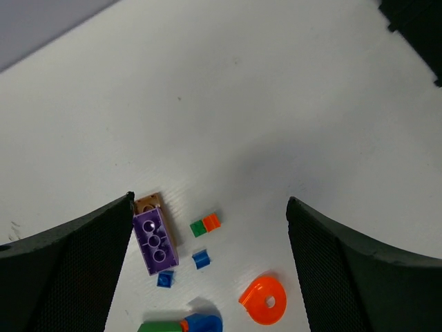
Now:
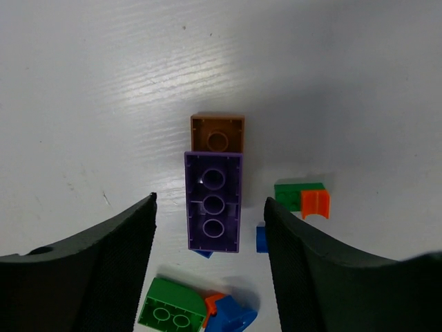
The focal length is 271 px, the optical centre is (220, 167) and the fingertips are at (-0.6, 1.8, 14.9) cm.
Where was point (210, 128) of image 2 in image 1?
[142, 204]
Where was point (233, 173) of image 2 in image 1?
[158, 219]
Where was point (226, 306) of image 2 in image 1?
[195, 317]
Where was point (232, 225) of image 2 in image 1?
[168, 248]
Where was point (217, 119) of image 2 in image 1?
[144, 198]
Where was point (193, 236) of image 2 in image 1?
[150, 265]
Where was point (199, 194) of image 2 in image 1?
[145, 239]
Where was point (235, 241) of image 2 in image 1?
[173, 257]
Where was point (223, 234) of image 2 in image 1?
[165, 257]
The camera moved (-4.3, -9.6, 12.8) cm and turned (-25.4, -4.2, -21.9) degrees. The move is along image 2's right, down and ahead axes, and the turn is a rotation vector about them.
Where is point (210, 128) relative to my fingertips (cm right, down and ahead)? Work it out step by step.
Match in image 1: (142, 204)
Lens distortion: small
Without the rotation = (142, 204) rotated by (25.4, 4.2, 21.9) degrees = (174, 54)
Parallax in y = 54 − 128 = -74 px
Pixels from centre = 54 − 167 = -113 px
Depth = (focal length × move down − pixels from centre × move ahead) / parallax = (271 × (-9.6) − (-113) × 12.8) / (-74) = (-2601.6 − (-1446.4)) / (-74) = -1155.2 / (-74) = 15.6 cm
Right of the camera = (x − centre x) × depth / focal length = (210 − 220) × 15.6 / 271 = -0.6 cm
Down from the camera = (y − centre y) × depth / focal length = (128 − 167) × 15.6 / 271 = -2.2 cm
From the fingertips = (right, down, depth) − fingertips = (-0.6, -2.2, 15.6) − (-0.6, 1.8, 14.9) = (0.0, -4.0, 0.7) cm
Between the fingers? no
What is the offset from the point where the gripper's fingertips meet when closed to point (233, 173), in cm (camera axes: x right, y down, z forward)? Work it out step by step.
Match in image 1: (158, 219)
Lens distortion: small
Without the rotation = (158, 219) rotated by (25.4, 4.2, 21.9) degrees = (185, 76)
Parallax in y = 76 − 173 = -97 px
Pixels from centre = 76 − 167 = -91 px
Depth = (focal length × move down − pixels from centre × move ahead) / parallax = (271 × (-9.6) − (-91) × 12.8) / (-97) = (-2601.6 − (-1164.8)) / (-97) = -1436.8 / (-97) = 14.8 cm
Right of the camera = (x − centre x) × depth / focal length = (233 − 220) × 14.8 / 271 = 0.7 cm
Down from the camera = (y − centre y) × depth / focal length = (173 − 167) × 14.8 / 271 = 0.3 cm
From the fingertips = (right, down, depth) − fingertips = (0.7, 0.3, 14.8) − (-0.6, 1.8, 14.9) = (1.3, -1.5, -0.1) cm
Between the fingers? maybe
